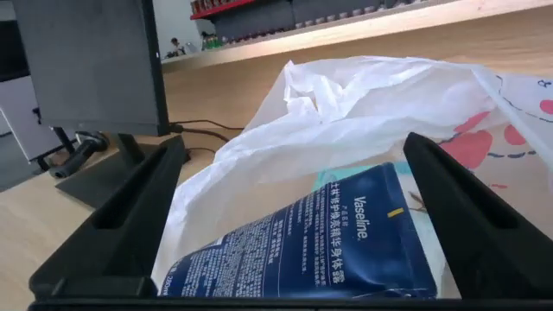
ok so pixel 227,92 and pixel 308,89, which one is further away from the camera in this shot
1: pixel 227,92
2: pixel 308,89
1: pixel 227,92
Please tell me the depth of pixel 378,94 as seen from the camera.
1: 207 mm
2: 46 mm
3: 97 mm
1: 207 mm
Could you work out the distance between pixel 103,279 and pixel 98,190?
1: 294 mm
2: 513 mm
2: 513 mm
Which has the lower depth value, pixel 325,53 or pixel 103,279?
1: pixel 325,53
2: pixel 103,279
2: pixel 103,279
